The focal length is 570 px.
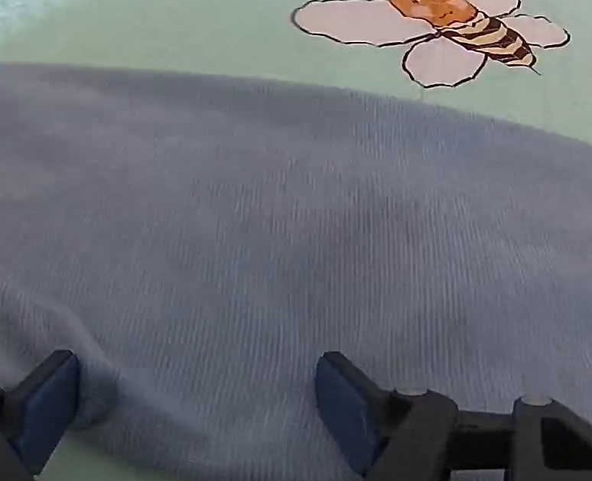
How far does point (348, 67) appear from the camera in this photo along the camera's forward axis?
0.270m

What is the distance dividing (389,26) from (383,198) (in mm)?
154

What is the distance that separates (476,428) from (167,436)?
0.271 feet

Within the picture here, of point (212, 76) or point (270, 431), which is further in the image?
point (212, 76)

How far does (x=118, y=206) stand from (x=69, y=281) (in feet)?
0.121

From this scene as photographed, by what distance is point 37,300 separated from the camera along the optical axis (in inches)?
5.77

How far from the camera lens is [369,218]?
18.8 cm

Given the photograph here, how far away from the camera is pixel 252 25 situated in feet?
0.975

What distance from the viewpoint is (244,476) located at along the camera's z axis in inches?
5.12

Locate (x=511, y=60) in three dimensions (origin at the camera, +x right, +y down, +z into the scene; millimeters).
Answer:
(121, -96, 287)

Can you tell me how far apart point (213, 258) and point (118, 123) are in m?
0.080

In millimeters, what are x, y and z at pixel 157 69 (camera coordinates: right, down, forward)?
(-60, -76, 239)

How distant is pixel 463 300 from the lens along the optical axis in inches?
6.59

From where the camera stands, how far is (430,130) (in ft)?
0.722

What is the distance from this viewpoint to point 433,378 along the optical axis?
5.69 inches

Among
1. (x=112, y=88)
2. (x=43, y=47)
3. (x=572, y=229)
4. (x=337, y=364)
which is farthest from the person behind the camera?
(x=43, y=47)

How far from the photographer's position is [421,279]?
173 mm

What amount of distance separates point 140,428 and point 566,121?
232 millimetres

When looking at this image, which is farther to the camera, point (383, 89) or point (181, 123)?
point (383, 89)

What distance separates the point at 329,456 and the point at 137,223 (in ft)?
0.333

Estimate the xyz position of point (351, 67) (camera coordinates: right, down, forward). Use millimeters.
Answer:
(29, -84, 270)

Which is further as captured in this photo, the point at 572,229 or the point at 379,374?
the point at 572,229

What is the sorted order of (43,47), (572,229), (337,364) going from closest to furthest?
(337,364) < (572,229) < (43,47)
